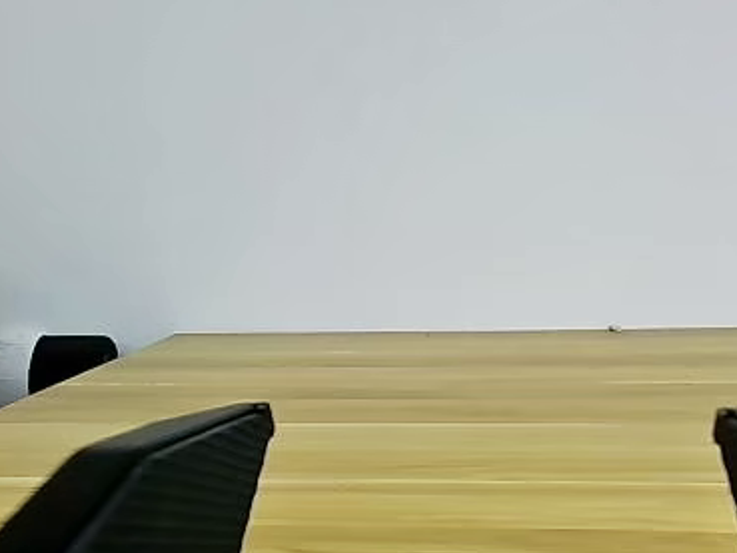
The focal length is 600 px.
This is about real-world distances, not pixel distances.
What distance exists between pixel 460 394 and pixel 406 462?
0.158 m

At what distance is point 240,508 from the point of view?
92mm

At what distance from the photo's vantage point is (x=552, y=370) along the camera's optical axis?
67.9cm

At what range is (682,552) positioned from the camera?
33.9 cm

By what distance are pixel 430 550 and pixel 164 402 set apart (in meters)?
0.406

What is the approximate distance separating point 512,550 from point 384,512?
3.96 inches

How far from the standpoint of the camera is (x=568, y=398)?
59.4 cm

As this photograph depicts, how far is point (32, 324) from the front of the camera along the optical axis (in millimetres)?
1021

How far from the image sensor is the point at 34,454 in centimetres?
58.5

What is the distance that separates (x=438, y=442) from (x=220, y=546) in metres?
0.459

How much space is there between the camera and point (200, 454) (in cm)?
8.0

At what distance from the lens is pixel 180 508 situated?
74 mm

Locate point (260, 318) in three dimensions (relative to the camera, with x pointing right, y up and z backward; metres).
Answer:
(-0.158, -0.065, -0.941)

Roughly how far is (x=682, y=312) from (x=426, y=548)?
59.0cm

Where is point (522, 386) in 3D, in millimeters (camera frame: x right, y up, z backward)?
(168, -120, -638)

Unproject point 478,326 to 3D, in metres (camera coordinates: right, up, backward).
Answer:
(0.159, -0.072, -0.864)

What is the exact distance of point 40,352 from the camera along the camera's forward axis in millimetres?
1002

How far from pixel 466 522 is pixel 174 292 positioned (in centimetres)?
67.6
